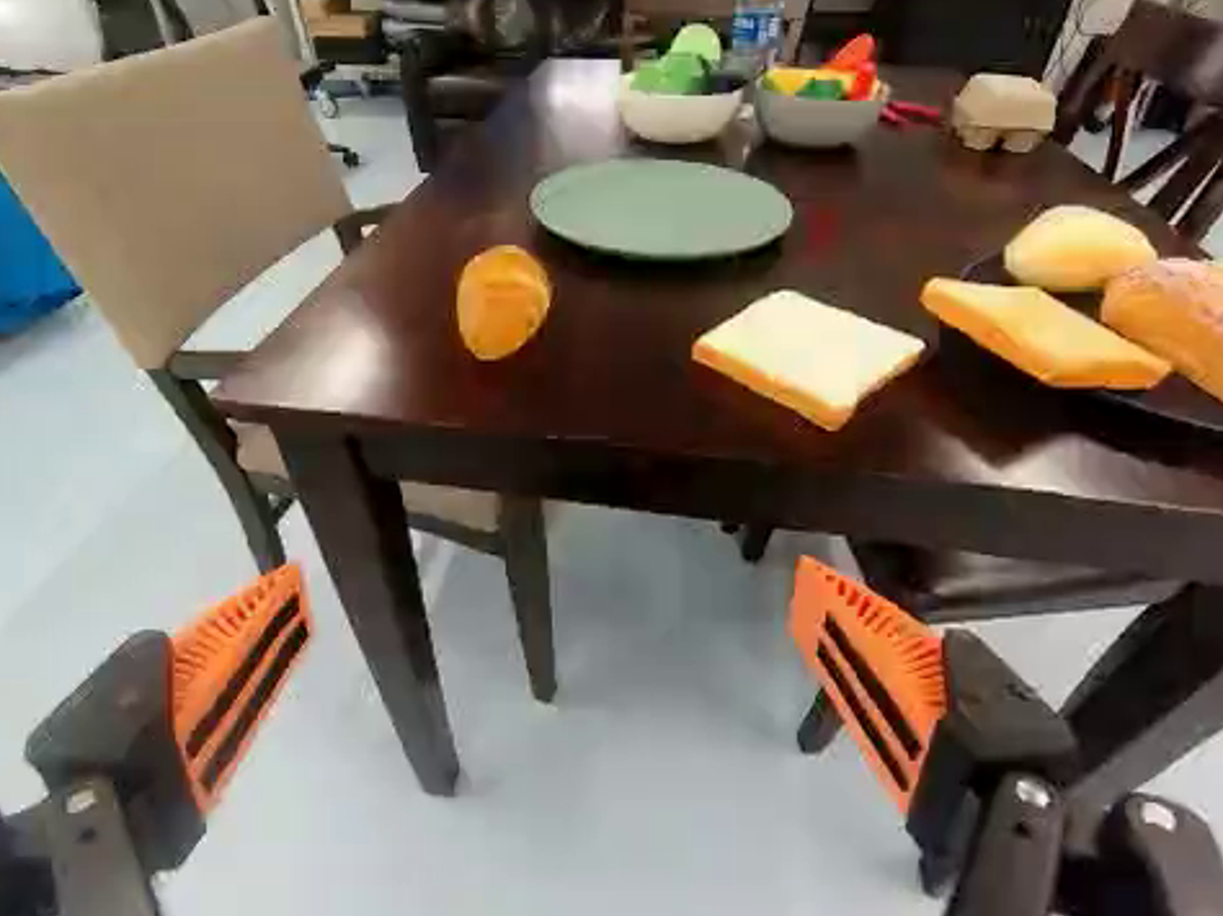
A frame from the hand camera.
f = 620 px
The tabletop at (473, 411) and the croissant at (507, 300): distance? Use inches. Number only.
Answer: 4
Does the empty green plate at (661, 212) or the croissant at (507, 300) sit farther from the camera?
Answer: empty green plate
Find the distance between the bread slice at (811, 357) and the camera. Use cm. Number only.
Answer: 39
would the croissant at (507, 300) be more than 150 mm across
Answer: No.
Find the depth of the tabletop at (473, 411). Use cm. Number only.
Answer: 38
